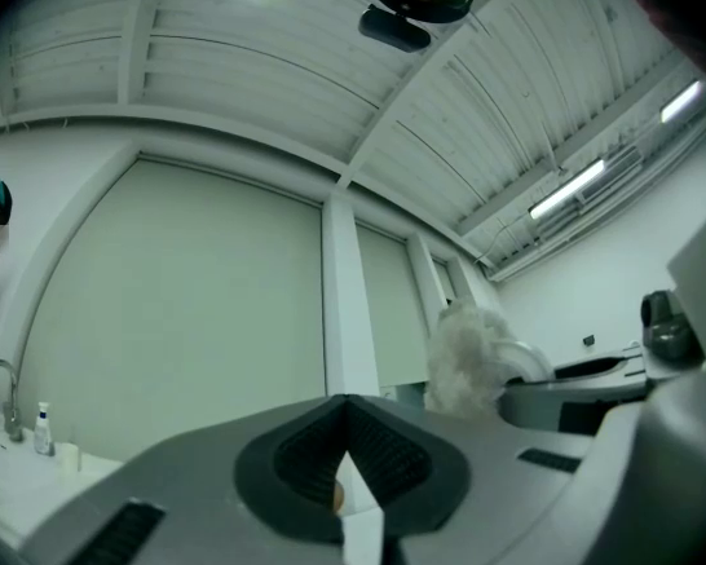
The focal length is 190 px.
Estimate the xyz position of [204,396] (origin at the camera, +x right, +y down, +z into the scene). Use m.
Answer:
(-0.605, 0.451, 0.595)

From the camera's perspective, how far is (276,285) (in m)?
1.050

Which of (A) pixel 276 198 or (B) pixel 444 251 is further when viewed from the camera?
(B) pixel 444 251

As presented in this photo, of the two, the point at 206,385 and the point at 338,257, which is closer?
the point at 206,385

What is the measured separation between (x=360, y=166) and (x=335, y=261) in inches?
34.48

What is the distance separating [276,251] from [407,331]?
44.98 inches

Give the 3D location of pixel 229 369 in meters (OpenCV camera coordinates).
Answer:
(-0.542, 0.371, 0.714)

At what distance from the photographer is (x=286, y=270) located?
113.5 cm

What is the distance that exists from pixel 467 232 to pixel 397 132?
140.8 centimetres

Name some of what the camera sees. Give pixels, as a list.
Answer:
- duster (468, 357)

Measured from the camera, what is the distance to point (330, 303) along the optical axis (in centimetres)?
112.2

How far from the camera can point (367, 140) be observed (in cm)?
130.9

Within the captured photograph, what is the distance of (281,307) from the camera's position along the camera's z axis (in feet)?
3.306

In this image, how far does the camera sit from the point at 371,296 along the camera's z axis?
1.441 m

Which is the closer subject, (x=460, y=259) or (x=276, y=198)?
(x=276, y=198)

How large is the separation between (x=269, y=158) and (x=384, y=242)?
1.236 meters

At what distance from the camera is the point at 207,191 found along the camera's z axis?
105.6 cm

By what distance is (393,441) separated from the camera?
0.209ft
